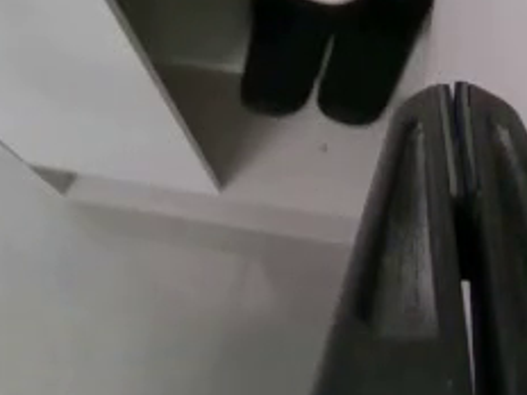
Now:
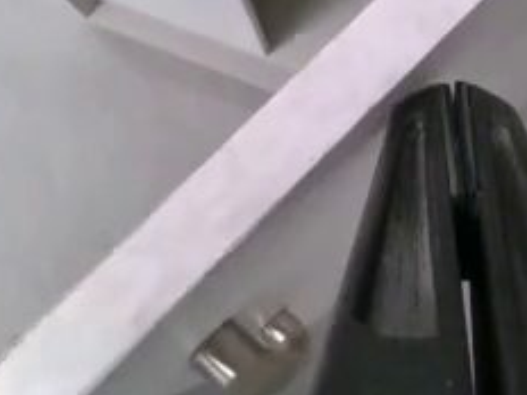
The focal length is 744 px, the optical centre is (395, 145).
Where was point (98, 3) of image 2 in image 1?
[73, 178]
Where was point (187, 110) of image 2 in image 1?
[157, 257]
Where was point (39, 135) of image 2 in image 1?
[32, 303]
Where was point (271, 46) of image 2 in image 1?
[222, 184]
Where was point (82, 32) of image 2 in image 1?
[61, 209]
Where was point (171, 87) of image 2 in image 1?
[141, 241]
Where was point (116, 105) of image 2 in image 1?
[97, 265]
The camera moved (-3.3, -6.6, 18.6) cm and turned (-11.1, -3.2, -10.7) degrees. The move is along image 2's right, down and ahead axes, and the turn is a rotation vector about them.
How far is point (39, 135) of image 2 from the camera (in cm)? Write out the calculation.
In image 1: (32, 303)
Lens distortion: small
Without the rotation = (32, 303) rotated by (11.1, 3.2, 10.7) degrees = (78, 92)
Shift in y = 92 - 135 = -43 px
Pixels from centre = 92 - 145 = -53 px
Depth = (focal length * move down - pixels from centre * move ahead) / shift = (744 * (-6.6) - (-53) * 18.6) / (-43) = (-4910.4 - (-985.8)) / (-43) = -3924.6 / (-43) = 91.3 cm
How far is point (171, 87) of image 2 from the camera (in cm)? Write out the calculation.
In image 1: (141, 241)
Lens distortion: small
Without the rotation = (141, 241) rotated by (11.1, 3.2, 10.7) degrees = (187, 53)
Shift in y = 53 - 87 = -34 px
Pixels from centre = 53 - 145 = -92 px
Depth = (focal length * move down - pixels from centre * move ahead) / shift = (744 * (-6.6) - (-92) * 18.6) / (-34) = (-4910.4 - (-1711.2)) / (-34) = -3199.2 / (-34) = 94.1 cm
